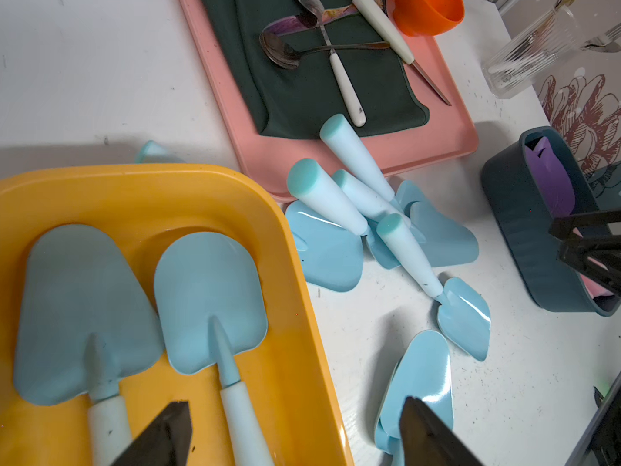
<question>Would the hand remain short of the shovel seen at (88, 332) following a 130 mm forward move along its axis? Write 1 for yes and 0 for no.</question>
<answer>0</answer>
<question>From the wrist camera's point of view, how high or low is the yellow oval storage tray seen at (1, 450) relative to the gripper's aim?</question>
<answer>down 52 mm</answer>
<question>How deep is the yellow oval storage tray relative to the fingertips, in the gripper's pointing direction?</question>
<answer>approx. 18 mm</answer>
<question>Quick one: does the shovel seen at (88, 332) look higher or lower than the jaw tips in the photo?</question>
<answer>higher</answer>
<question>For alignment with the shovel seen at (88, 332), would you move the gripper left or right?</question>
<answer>left</answer>
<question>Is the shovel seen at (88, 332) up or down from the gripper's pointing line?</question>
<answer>down</answer>
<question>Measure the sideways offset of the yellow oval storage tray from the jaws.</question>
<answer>left 136 mm</answer>
